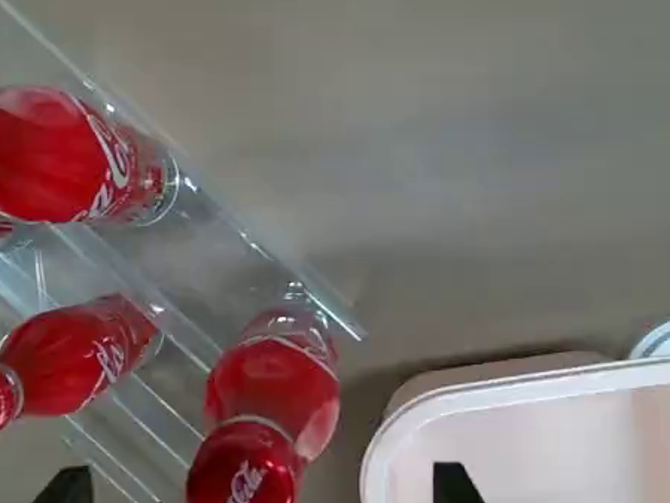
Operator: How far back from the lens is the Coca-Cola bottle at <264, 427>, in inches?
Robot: ~6.0 in
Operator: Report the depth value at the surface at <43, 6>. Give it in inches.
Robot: ~18.2 in
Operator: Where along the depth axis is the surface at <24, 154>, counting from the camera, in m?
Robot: ~0.177 m
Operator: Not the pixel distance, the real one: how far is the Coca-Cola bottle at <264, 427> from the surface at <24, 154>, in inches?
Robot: ~4.5 in
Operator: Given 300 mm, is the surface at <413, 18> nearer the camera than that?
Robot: no
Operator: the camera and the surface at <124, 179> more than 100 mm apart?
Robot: yes
